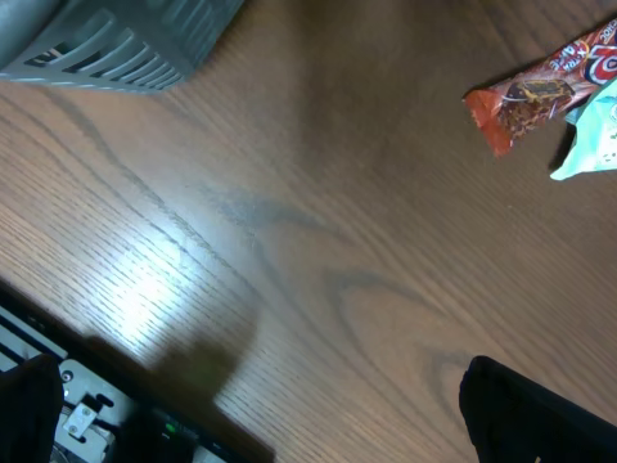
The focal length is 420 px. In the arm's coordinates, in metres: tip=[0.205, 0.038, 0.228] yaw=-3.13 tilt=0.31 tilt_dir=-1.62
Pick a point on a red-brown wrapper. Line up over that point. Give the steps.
Red-brown wrapper: at (512, 107)
Going straight down, the gripper lands at: (253, 231)
Error right in the image ≈ 0.189 m
Error up in the image ≈ 0.097 m
Image right, in the arm's axes = (cos(yaw), sin(yaw)) = (cos(-3.13), sin(-3.13)) = (-1.000, -0.012)
Image up, in the arm's axes = (-sin(yaw), cos(yaw)) = (0.012, -1.000)
Move = error right × image right + error up × image up = 0.189 × (-1.000, -0.012) + 0.097 × (0.012, -1.000) = (-0.188, -0.099) m
New position = tip + move = (0.205, 0.038) + (-0.188, -0.099) = (0.017, -0.061) m
Distance to move = √((-0.188)² + (-0.099)²) = 0.212 m
Lined up before the move (within 0.02 m)? 0.212 ≥ 0.02, so no
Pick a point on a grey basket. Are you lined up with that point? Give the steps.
Grey basket: at (121, 45)
Going straight down, the gripper lands at: (253, 231)
Error right in the image ≈ -0.047 m
Error up in the image ≈ 0.089 m
Image right, in the arm's axes = (cos(yaw), sin(yaw)) = (cos(-3.13), sin(-3.13)) = (-1.000, -0.012)
Image up, in the arm's axes = (-sin(yaw), cos(yaw)) = (0.012, -1.000)
Move = error right × image right + error up × image up = -0.047 × (-1.000, -0.012) + 0.089 × (0.012, -1.000) = (0.048, -0.088) m
New position = tip + move = (0.205, 0.038) + (0.048, -0.088) = (0.253, -0.050) m
Distance to move = √(0.048² + (-0.088)²) = 0.100 m
Lined up (within 0.02 m)? 0.100 ≥ 0.02, so no
